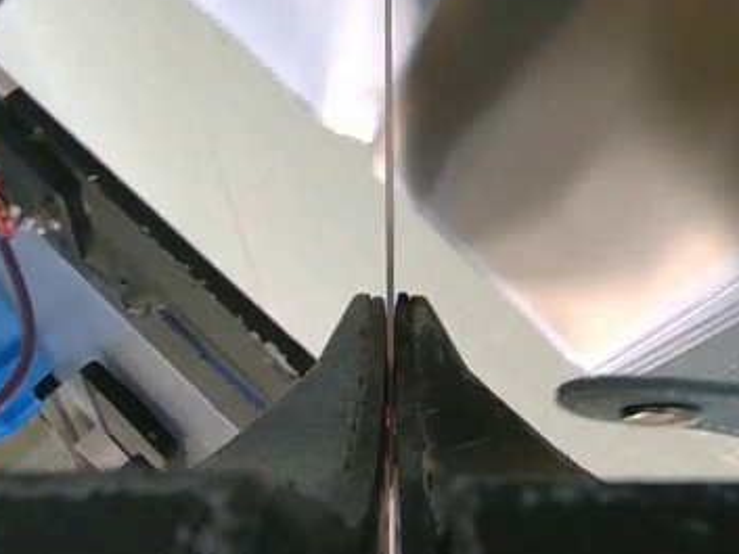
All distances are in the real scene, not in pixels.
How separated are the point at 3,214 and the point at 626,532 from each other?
0.42 m

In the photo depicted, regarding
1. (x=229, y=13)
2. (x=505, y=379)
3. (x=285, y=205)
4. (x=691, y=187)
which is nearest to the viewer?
(x=691, y=187)

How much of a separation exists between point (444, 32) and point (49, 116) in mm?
248

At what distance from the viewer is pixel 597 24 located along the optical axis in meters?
0.11

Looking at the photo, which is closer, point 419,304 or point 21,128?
point 419,304

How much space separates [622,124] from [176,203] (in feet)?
0.67

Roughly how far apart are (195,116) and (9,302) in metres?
0.50

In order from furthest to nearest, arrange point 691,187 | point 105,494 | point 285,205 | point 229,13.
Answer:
point 285,205 > point 229,13 > point 691,187 > point 105,494

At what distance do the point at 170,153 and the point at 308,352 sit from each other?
3.27 inches

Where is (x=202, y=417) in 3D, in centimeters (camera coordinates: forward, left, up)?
(47.8, 8.7, -7.2)

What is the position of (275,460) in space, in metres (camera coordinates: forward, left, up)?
(0.081, 0.008, -0.016)

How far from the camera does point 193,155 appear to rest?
260mm

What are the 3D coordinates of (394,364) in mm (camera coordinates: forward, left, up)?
(112, -3, -11)

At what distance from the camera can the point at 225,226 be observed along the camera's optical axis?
282 mm

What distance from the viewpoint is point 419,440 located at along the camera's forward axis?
0.09 metres

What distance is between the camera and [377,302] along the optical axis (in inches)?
5.44

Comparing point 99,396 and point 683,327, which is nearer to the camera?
point 683,327

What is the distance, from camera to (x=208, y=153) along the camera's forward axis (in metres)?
0.25

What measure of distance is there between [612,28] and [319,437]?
0.06 meters

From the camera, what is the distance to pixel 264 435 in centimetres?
8.9

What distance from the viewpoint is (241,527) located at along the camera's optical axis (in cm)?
3.4

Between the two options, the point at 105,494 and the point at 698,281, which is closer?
the point at 105,494

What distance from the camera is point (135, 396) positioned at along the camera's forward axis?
1.880 ft
